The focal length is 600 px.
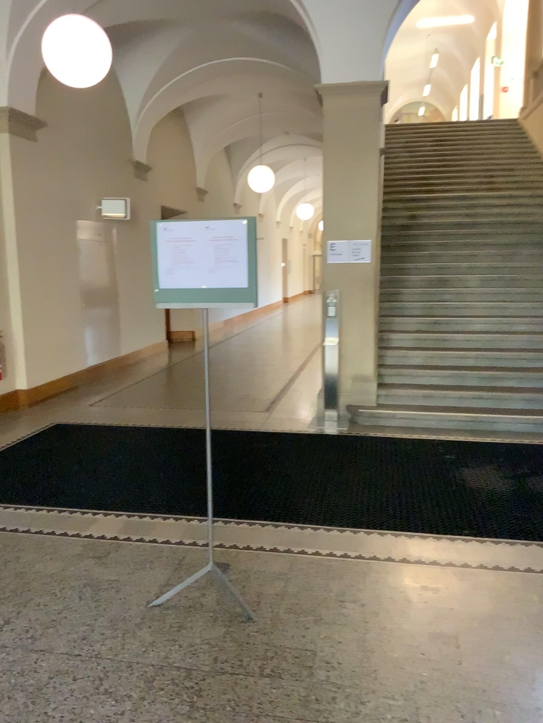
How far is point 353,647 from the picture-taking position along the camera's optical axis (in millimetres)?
2529

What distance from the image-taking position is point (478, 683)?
2.31 metres

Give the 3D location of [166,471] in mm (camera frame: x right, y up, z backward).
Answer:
(-794, -907, -4629)

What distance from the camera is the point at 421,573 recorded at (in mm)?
3119

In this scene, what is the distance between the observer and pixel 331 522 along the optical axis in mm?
3732

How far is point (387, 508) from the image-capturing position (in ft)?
12.9

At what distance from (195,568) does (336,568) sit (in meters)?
0.75

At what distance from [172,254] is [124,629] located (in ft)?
5.53

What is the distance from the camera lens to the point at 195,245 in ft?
8.93

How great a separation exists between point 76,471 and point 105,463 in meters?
0.25

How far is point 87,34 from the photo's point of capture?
434 centimetres

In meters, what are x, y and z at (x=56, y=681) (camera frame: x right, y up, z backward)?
(-0.83, -1.27, -2.34)

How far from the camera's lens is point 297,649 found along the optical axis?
2.51m

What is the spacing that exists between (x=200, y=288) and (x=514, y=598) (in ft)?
6.85

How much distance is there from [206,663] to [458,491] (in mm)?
2363

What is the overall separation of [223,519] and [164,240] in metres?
1.88

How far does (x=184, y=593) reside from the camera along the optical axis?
294cm

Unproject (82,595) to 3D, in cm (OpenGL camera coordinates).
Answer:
(-91, -118, -293)
